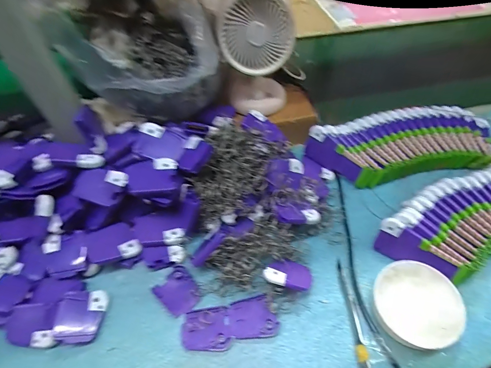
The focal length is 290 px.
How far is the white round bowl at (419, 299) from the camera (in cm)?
36.7
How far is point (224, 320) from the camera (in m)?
0.36
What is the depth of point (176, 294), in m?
0.38
